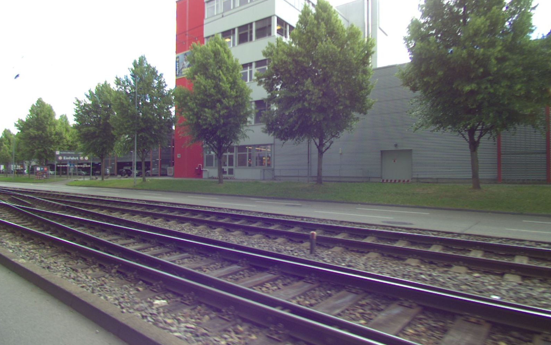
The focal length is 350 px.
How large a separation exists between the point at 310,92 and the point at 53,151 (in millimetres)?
49006

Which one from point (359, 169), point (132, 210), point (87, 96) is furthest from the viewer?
point (87, 96)

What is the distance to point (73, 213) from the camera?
11.1 m

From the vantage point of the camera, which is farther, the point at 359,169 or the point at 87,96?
the point at 87,96

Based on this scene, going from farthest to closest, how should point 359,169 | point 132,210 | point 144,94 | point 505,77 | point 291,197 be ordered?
point 144,94 → point 359,169 → point 291,197 → point 505,77 → point 132,210

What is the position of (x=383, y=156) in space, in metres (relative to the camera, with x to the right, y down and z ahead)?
(8.72, -1.25, 28.95)

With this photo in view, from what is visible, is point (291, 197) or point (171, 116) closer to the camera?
point (291, 197)

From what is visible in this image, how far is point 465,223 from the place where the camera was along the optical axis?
35.9 feet

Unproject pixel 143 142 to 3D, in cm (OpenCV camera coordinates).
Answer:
(-1361, -294, 3469)

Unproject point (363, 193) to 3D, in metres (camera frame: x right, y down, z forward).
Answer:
(5.17, 1.21, 21.12)

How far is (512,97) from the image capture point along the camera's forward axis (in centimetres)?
1781

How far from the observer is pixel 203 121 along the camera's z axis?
26.6m

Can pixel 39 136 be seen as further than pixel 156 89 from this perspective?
Yes

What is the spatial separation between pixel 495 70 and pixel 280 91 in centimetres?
1132

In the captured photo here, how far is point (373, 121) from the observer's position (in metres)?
29.1

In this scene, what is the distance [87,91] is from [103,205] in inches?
1271

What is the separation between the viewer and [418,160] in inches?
1073

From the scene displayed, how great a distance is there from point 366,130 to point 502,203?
14.0 metres

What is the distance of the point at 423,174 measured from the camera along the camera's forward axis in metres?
27.0

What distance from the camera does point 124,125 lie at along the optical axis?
34154 millimetres

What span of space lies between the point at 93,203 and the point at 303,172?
20.8 metres

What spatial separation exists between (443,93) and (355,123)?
260 inches

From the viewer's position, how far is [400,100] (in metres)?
28.0
